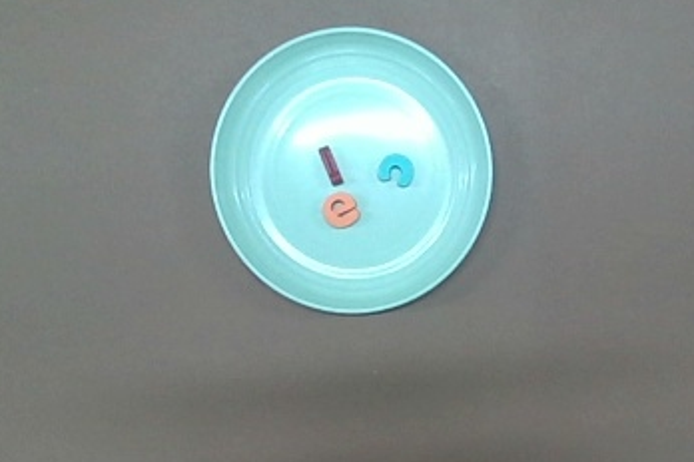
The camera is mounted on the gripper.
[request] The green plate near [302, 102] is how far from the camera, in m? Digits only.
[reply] 0.552
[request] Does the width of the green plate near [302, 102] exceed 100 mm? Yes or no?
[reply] Yes.
